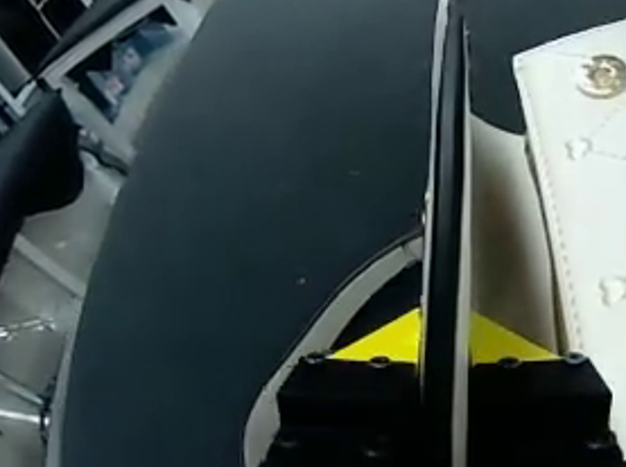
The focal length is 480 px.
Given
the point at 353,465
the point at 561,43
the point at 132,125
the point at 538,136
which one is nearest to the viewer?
the point at 353,465

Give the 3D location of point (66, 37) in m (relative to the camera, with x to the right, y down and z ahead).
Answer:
(-0.922, -0.620, 1.444)

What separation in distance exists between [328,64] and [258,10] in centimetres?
21.3

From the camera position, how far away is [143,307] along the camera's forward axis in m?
0.304

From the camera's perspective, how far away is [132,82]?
334.7cm

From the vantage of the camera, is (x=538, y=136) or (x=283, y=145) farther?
(x=283, y=145)

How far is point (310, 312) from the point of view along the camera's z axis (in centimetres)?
22.7

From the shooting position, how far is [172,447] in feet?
0.753

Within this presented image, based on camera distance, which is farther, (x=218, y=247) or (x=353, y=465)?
(x=218, y=247)

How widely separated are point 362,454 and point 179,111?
419 millimetres

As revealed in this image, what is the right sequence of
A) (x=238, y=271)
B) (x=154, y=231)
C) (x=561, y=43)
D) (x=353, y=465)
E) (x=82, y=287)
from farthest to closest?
(x=82, y=287), (x=154, y=231), (x=238, y=271), (x=561, y=43), (x=353, y=465)

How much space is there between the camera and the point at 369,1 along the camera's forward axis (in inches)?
14.67

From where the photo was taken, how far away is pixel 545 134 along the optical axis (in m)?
0.178

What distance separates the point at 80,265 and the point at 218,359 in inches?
91.43

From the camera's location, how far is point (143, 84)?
10.737 feet

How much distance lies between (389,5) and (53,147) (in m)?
0.827

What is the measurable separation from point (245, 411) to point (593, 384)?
0.177 m

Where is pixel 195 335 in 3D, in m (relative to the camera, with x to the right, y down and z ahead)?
(-0.068, 0.058, 0.263)

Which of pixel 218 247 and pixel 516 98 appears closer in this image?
pixel 516 98

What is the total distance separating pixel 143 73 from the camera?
3409 mm

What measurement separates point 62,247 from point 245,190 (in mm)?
2525

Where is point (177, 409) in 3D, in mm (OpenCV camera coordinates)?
(-77, 96, 241)

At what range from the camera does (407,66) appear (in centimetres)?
29.1
